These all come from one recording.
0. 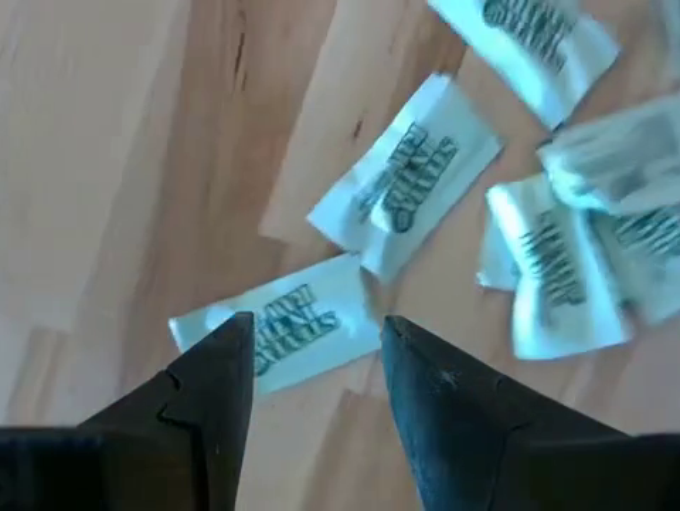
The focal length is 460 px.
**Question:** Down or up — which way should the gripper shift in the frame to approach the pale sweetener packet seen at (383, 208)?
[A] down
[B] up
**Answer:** B

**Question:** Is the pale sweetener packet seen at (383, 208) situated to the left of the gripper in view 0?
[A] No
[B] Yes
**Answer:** A

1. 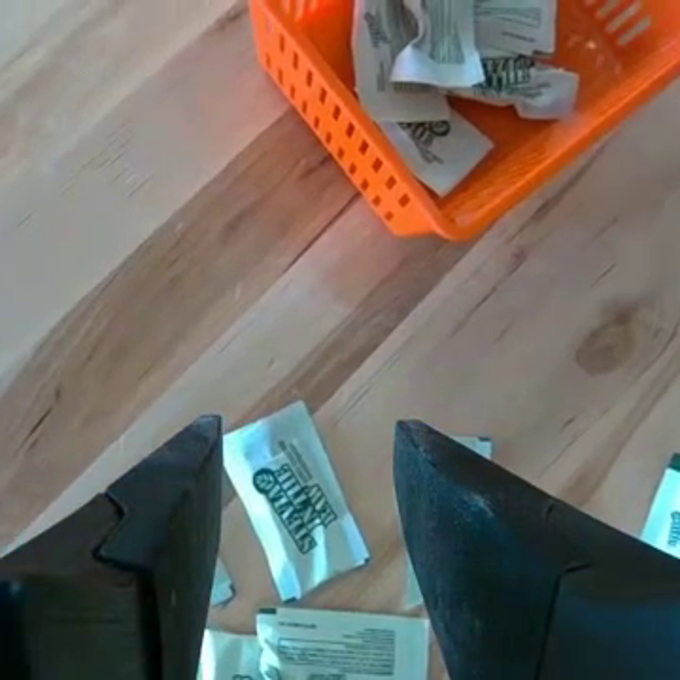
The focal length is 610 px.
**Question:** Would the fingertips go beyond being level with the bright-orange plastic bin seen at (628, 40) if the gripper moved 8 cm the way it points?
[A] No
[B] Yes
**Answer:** A

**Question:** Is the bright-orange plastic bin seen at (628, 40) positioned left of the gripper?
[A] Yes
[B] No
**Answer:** B

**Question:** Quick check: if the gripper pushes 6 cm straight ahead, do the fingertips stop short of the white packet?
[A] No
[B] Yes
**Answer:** B

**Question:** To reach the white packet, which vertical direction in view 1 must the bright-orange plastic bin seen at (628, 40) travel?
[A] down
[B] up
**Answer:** A

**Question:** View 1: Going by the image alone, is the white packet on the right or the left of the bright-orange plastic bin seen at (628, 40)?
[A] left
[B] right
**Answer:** A

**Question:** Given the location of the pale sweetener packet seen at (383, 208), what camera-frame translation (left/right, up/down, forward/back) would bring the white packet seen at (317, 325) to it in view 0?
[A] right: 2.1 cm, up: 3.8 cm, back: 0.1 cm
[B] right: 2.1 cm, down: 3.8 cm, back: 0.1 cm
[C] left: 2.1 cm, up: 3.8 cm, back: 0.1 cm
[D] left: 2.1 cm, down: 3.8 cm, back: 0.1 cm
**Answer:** A

